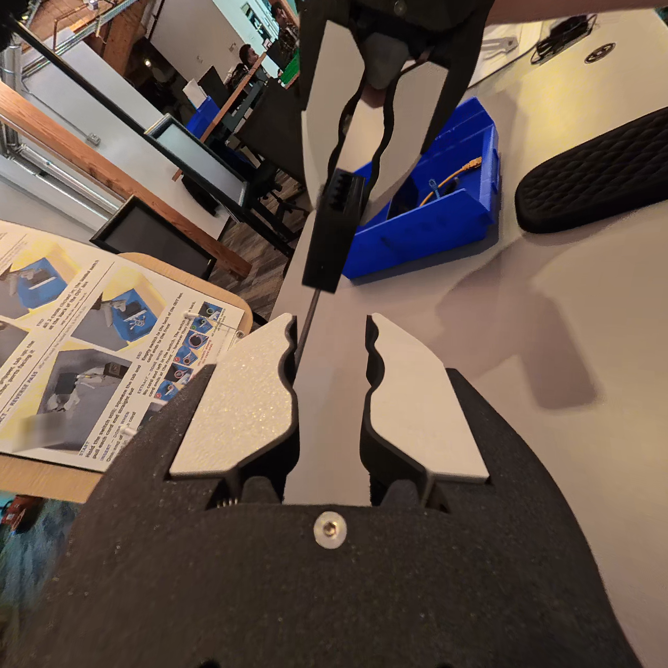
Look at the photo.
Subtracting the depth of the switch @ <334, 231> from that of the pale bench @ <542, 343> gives 14 centimeters.
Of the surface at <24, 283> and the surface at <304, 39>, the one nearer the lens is the surface at <304, 39>.
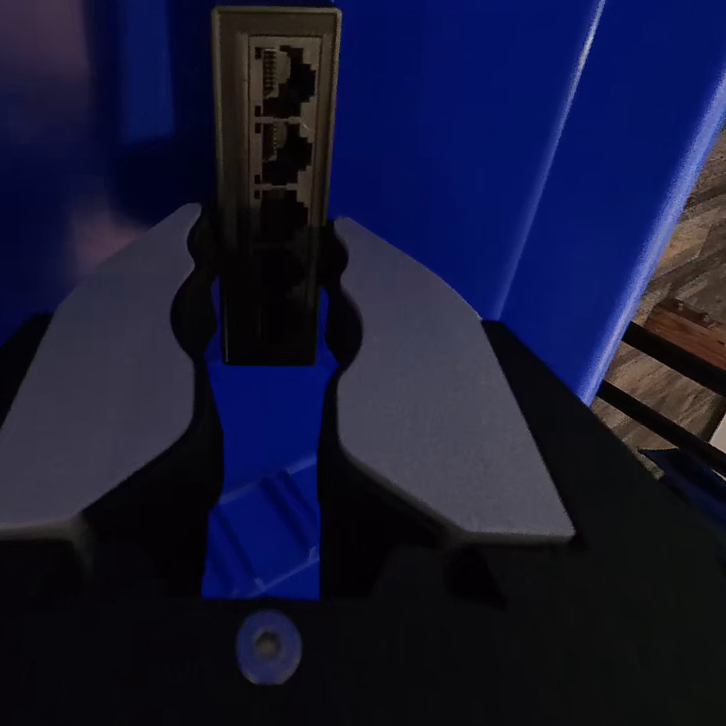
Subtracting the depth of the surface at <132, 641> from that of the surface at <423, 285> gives 5 centimeters.
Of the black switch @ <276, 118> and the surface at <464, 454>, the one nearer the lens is the surface at <464, 454>.
